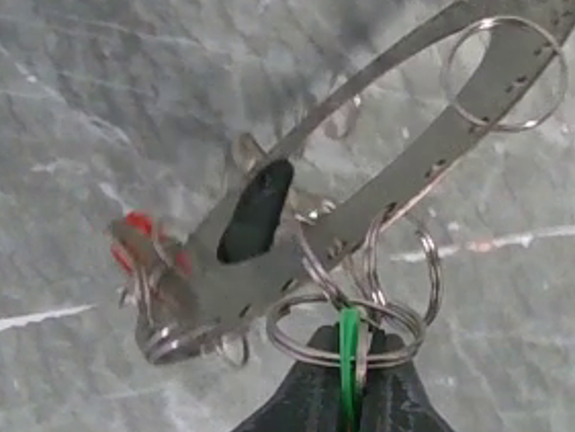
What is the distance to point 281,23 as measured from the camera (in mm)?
300

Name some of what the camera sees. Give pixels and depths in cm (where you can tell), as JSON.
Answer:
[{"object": "black key", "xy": [256, 209]}, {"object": "red key", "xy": [140, 224]}, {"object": "grey keyring", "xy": [422, 80]}, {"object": "green key", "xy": [350, 349], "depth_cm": 12.8}]

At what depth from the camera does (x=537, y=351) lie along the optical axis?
1.022ft

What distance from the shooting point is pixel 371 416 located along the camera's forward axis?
0.332 ft

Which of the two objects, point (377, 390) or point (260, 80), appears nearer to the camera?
point (377, 390)

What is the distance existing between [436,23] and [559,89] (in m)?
0.047

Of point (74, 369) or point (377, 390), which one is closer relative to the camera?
point (377, 390)

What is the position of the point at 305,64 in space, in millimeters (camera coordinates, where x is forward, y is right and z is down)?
(302, 7, -51)

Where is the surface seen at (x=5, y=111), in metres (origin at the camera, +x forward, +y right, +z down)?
(0.325, -0.097, -0.036)

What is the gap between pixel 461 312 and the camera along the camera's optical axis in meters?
0.313

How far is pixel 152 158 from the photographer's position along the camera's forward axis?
0.319 meters

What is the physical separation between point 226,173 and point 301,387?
0.207m

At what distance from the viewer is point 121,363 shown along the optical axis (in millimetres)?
341

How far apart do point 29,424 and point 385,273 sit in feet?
0.500

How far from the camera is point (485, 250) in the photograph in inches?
12.04

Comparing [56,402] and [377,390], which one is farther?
[56,402]

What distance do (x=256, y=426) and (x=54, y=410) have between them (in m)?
0.270

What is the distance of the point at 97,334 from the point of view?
1.115 feet
